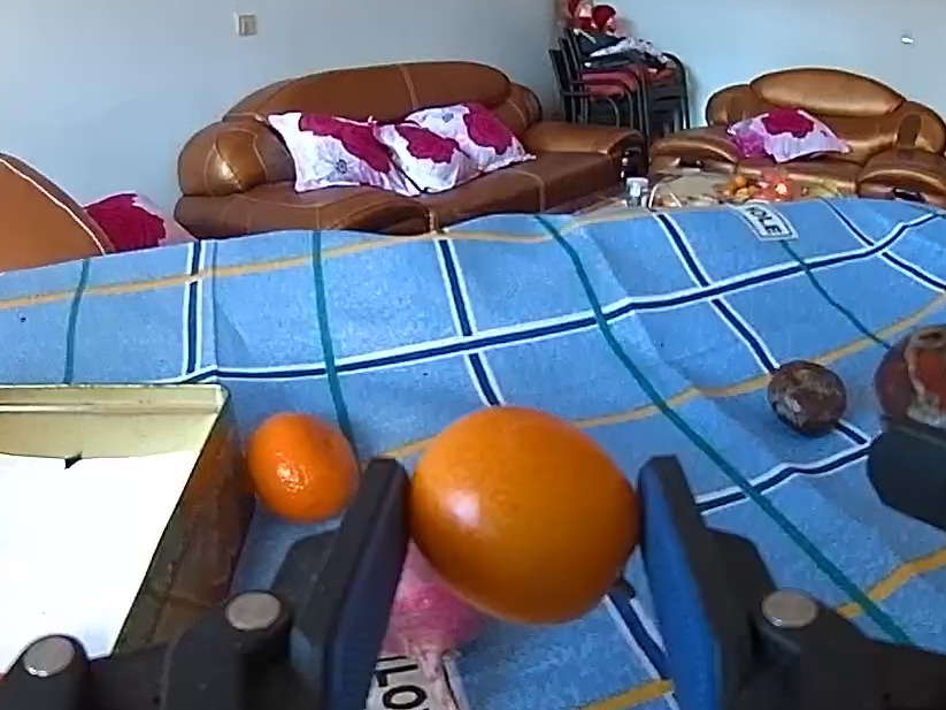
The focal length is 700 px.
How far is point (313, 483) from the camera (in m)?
0.260
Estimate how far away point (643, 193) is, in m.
1.935
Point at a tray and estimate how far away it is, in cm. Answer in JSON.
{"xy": [112, 496], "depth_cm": 26.0}
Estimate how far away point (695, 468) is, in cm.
30.2
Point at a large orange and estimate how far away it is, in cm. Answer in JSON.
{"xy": [520, 511], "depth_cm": 10.6}
